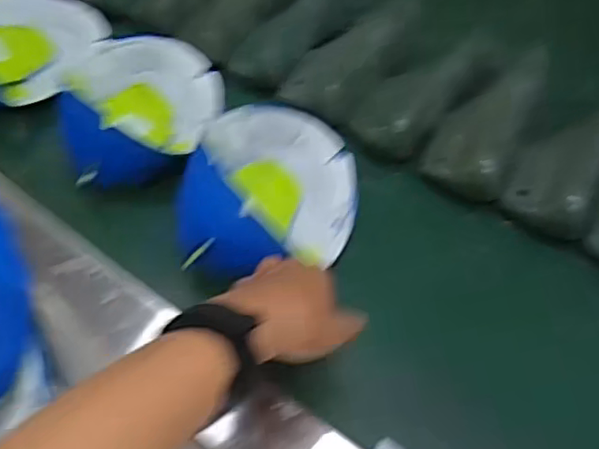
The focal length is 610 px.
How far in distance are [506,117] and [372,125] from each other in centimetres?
13.7

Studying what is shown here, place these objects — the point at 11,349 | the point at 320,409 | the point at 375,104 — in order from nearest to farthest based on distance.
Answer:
the point at 11,349, the point at 320,409, the point at 375,104

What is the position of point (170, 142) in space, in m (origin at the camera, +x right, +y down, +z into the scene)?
(-0.139, -0.089, 0.653)

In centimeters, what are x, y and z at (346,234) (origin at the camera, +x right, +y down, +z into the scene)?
(4.6, 1.0, 61.8)

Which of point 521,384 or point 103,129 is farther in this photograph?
point 521,384

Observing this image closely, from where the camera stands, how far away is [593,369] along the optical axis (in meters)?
0.64

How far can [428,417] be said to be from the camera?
0.74 m

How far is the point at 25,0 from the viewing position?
0.77 m

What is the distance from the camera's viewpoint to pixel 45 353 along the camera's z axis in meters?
0.46

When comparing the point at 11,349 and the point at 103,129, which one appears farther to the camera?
the point at 103,129

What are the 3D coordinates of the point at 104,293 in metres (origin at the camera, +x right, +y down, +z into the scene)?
(-0.182, 0.064, 0.564)

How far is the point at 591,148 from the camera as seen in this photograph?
0.62m

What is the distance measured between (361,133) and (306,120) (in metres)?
0.06

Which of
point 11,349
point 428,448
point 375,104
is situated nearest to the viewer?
point 11,349

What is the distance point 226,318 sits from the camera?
0.35 metres

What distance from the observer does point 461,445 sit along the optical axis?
0.73m

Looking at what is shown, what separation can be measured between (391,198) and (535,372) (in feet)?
0.79

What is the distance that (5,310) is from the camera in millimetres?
430

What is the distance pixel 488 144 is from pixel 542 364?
0.24m

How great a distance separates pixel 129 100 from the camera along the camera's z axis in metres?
0.68

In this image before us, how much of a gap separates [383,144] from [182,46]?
0.28 metres

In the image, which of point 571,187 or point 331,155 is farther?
point 331,155

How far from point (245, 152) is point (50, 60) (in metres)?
0.33
